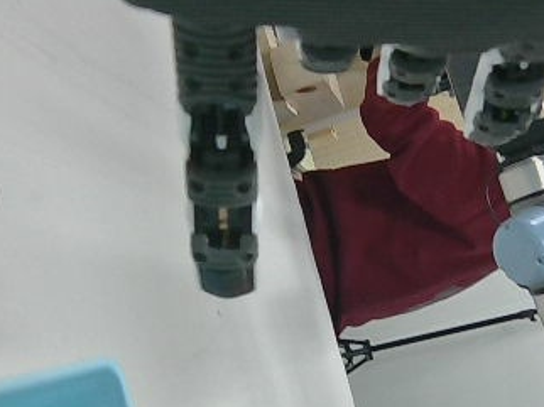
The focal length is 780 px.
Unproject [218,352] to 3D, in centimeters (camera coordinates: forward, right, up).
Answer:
(78.0, -5.3, -14.8)

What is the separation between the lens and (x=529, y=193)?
2.841 feet

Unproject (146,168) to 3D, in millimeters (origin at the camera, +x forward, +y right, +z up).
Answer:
(755, -118, 33)

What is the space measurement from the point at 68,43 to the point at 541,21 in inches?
24.60

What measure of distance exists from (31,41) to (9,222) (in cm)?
17.2

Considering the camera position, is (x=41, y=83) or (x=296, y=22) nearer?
(x=296, y=22)

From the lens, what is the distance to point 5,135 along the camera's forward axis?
531 mm

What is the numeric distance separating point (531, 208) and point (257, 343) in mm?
348

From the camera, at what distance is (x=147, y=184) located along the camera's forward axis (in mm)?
745

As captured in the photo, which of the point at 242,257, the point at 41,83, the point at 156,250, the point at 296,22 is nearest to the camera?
the point at 296,22

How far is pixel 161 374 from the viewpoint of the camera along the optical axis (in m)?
0.642

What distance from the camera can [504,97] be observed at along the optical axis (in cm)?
19.7

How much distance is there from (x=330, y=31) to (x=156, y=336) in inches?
22.90

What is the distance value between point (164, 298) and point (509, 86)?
21.18 inches

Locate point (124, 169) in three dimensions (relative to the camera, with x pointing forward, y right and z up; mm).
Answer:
(700, -128, 29)

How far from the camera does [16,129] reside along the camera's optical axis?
54.9 centimetres

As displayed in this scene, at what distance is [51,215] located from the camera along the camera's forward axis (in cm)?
55.7

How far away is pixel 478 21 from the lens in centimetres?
9.4

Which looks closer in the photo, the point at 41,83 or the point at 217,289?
the point at 217,289

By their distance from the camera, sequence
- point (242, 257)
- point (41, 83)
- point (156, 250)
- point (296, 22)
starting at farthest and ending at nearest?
point (156, 250), point (41, 83), point (242, 257), point (296, 22)

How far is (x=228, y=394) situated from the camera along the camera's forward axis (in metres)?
0.767

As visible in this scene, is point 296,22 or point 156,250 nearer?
point 296,22

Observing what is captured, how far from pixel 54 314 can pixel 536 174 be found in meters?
0.561
